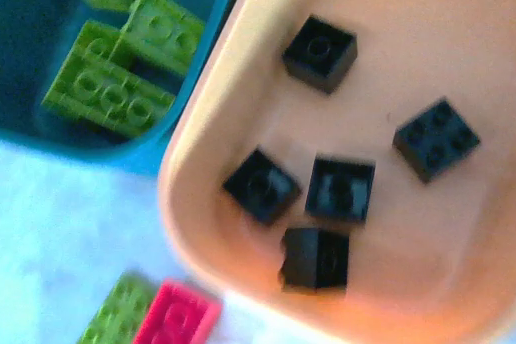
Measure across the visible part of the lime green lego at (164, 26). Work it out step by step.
True span ≈ 3.6 cm
Edges: (148, 60), (176, 4)
Span in pixels = √((176 − 148)² + (60 − 4)²) = 63 px
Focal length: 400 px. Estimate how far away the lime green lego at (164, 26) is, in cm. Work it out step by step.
Distance from the camera = focal length × true span / span in pixels = 400 × 3.6 / 63 = 22.9 cm
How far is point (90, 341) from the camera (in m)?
0.230
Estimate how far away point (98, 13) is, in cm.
28.0
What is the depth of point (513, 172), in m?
0.202
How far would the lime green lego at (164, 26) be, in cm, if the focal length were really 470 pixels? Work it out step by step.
Distance from the camera = focal length × true span / span in pixels = 470 × 3.6 / 63 = 26.9 cm
